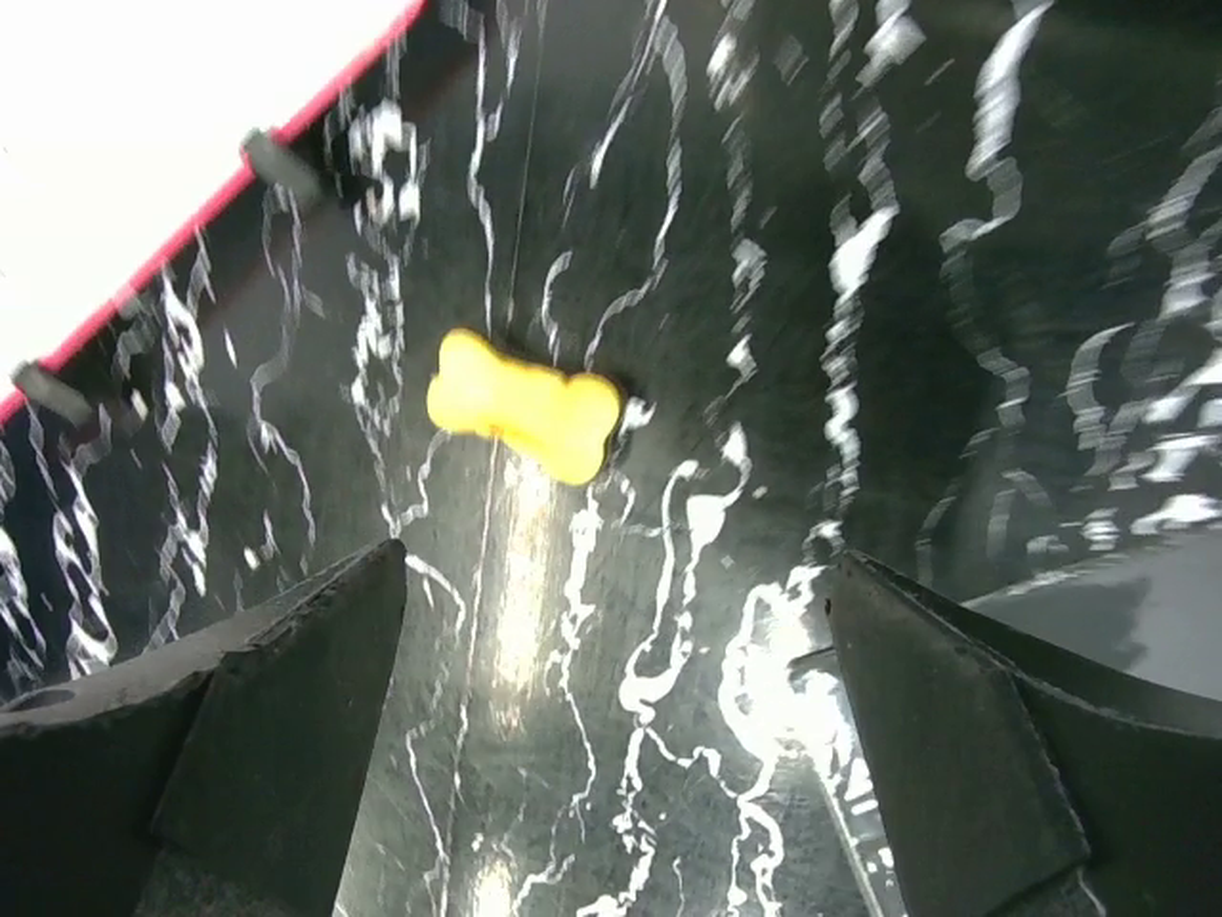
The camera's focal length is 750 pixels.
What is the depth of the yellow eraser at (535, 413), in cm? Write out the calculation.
Physical span: about 7.1 cm
Endpoints: (433, 378), (608, 439)
Span in the image = sqrt((608 - 433)^2 + (439 - 378)^2) = 185 px
Distance = focal length * physical span / span in the image = 750 * 7.1 / 185 = 28.8 cm
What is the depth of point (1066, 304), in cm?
24.4
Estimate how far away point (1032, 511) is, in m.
0.254
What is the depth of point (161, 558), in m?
0.355
